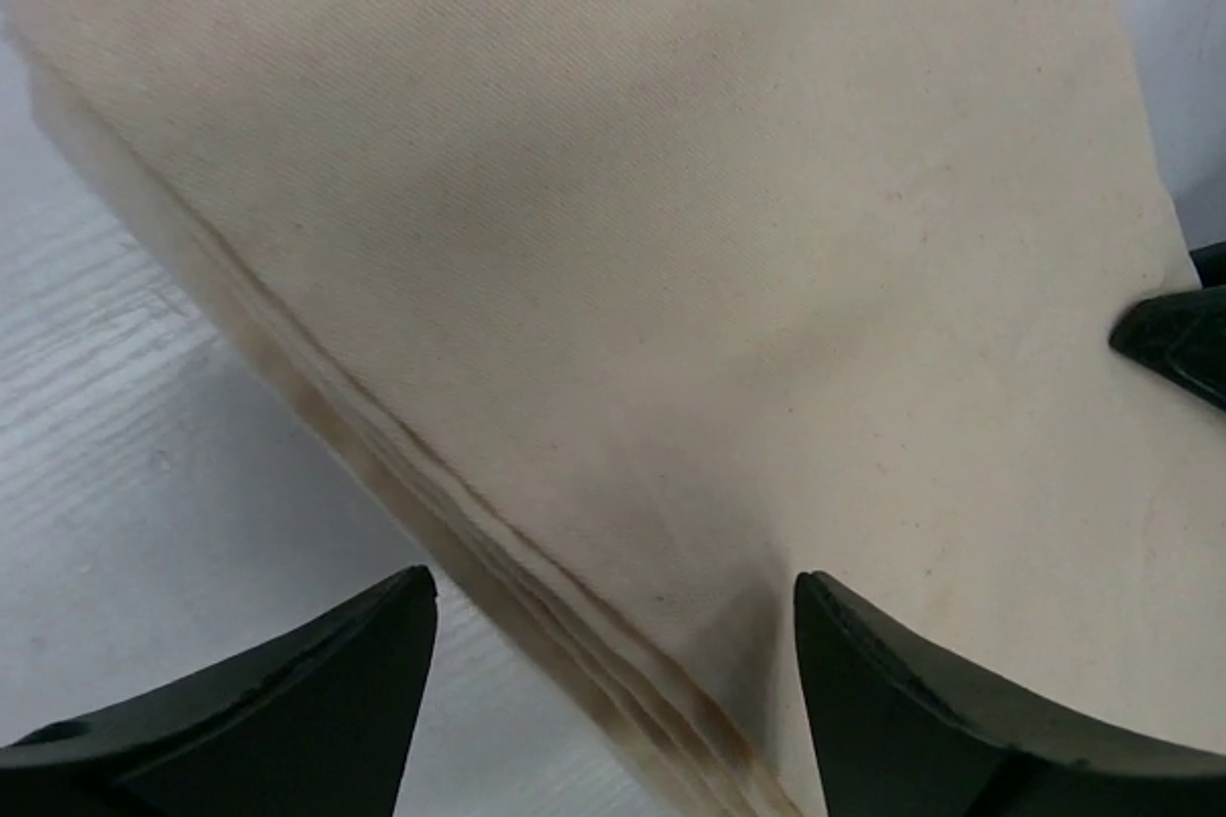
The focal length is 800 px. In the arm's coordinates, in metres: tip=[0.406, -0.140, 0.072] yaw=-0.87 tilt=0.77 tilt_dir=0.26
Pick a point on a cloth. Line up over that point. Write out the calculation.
Cloth: pixel (680, 304)
Spot straight below the gripper: (569, 544)
Offset right in the picture ~ 0.027 m
Offset up in the picture ~ 0.052 m
Picture right, in the arm's axes = (cos(yaw), sin(yaw)) = (cos(-0.87), sin(-0.87)) = (0.645, -0.764)
Picture up, in the arm's axes = (-sin(yaw), cos(yaw)) = (0.764, 0.645)
Move = offset right * picture right + offset up * picture up = 0.027 * (0.645, -0.764) + 0.052 * (0.764, 0.645) = (0.057, 0.013) m
Goal = tip + move = (0.406, -0.140) + (0.057, 0.013) = (0.463, -0.127) m
Length of the move = sqrt(0.057**2 + 0.013**2) = 0.058 m
Lined up before moving (within 0.02 m)? 0.058 >= 0.02, so no
